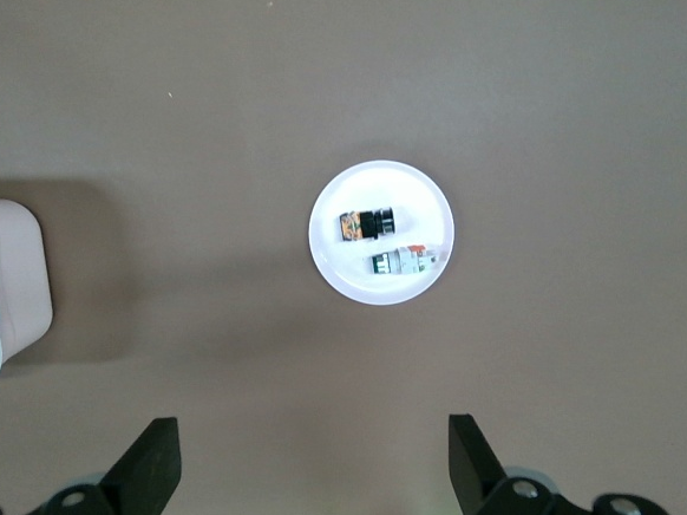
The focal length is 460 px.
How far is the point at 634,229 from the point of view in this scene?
0.59 m

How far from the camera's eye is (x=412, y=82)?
56.7cm

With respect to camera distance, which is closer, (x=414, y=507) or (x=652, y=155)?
(x=652, y=155)

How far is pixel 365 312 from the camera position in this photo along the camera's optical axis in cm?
61.9

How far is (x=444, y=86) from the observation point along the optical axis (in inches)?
22.31

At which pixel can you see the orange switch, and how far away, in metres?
(365, 223), 0.590 metres

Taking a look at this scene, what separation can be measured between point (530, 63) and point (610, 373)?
0.43 meters

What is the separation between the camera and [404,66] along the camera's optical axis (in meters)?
0.56

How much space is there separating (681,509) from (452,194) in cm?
57.0

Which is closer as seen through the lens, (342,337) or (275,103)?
(275,103)

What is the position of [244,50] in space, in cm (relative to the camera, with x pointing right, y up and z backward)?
(-12.3, 25.8, -56.6)

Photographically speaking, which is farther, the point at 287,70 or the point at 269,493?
the point at 269,493

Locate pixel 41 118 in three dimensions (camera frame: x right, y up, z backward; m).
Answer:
(-0.392, 0.180, -0.588)

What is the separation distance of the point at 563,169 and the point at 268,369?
47.3 cm

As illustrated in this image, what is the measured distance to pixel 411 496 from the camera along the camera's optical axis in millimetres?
665

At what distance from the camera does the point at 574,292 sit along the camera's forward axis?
606 millimetres

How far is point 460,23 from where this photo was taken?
55.3 cm

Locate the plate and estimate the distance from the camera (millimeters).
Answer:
[371, 291], 604 millimeters

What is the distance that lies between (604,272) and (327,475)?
479 millimetres
